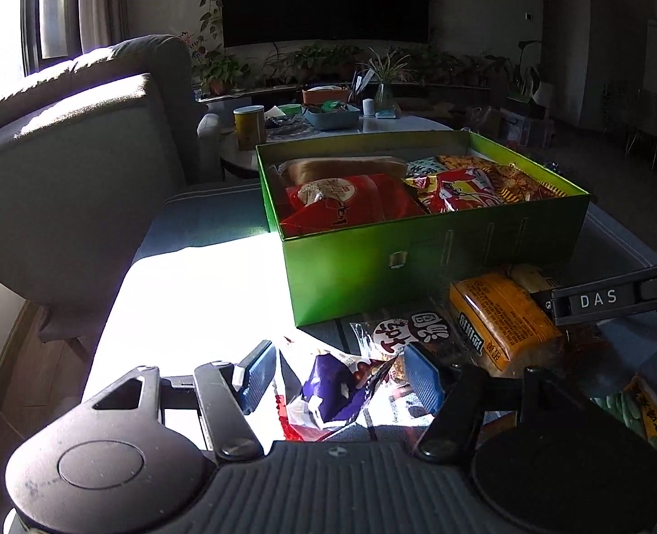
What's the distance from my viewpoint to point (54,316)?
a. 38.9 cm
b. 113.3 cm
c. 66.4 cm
c
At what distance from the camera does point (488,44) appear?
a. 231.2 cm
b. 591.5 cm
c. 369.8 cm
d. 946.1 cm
a
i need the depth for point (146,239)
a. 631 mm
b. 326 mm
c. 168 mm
b
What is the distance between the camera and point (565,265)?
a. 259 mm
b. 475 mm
a
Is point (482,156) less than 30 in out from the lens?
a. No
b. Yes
b
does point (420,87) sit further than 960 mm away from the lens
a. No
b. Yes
b
